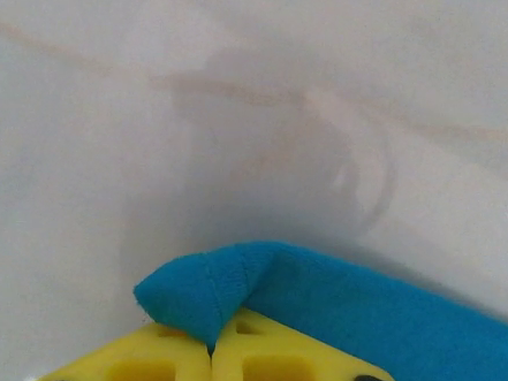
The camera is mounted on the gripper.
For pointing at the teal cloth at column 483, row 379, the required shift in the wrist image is down.
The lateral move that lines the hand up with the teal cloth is 6.0 centimeters right.
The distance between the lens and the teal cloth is 10.0 centimeters.
